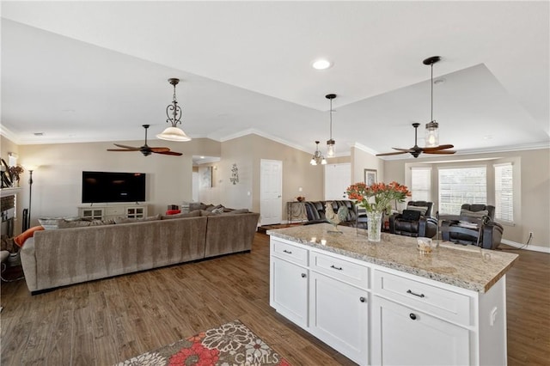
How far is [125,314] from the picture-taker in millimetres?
2730

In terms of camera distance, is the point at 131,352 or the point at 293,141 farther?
the point at 293,141

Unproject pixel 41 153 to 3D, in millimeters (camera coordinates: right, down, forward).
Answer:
(-5975, -759, 6387)

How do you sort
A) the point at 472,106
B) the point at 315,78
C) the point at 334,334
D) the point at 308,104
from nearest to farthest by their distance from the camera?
1. the point at 334,334
2. the point at 315,78
3. the point at 308,104
4. the point at 472,106

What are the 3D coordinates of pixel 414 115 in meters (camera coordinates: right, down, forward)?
(2.71, -1.31, 4.84)

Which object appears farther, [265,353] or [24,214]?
[24,214]

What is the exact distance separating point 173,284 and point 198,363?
1718 mm

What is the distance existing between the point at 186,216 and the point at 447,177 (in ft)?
24.6

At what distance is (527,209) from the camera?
5715 mm

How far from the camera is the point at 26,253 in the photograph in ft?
10.2

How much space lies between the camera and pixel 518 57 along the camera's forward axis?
6.57 ft

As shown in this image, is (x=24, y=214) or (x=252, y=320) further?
(x=24, y=214)

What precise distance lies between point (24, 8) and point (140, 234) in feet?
10.2

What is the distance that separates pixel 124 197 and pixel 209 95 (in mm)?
4564

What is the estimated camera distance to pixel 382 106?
4676 mm

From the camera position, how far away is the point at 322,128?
6.60 metres

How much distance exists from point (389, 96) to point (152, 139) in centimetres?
665

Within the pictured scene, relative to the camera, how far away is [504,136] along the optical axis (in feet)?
17.5

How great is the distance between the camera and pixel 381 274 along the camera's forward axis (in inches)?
68.5

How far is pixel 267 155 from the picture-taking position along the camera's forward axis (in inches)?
310

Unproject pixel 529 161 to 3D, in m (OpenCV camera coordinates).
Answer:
(5.81, -0.50, 5.69)

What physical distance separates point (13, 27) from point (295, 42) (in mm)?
2422

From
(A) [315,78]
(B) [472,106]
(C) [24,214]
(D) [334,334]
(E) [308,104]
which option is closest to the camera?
(D) [334,334]
